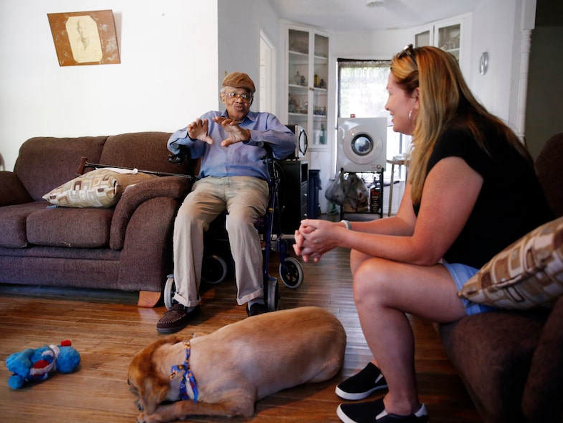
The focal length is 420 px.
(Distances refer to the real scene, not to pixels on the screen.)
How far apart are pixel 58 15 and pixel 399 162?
3.77m

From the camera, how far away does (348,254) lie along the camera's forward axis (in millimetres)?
3572

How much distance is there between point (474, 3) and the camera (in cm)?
525

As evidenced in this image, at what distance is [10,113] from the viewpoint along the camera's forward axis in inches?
144

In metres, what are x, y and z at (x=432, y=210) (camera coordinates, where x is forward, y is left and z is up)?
(1.03, -0.36, 0.00)

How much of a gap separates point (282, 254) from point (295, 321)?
0.92 meters

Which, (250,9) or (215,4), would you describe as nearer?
(215,4)

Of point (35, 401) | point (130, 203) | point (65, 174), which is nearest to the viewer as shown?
point (35, 401)

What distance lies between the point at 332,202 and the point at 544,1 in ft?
10.8

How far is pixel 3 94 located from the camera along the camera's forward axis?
3629mm

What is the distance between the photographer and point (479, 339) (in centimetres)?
88

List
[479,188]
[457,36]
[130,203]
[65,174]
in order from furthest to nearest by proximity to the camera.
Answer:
[457,36]
[65,174]
[130,203]
[479,188]

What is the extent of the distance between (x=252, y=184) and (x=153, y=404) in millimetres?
1439

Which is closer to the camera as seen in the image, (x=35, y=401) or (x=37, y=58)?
(x=35, y=401)

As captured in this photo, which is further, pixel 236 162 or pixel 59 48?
pixel 59 48

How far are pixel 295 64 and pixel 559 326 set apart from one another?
568 cm

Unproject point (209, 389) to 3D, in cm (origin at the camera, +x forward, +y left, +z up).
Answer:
(127, 22, -53)

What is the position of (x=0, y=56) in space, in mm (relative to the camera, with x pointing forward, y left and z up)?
(3590, 2379, 1307)

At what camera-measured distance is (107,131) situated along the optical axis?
3541 millimetres

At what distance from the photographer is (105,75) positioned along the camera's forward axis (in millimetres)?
3459

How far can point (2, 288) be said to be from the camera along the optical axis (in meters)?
2.63

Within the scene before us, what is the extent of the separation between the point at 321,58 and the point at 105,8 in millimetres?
3490

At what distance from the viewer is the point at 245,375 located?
1.31 meters
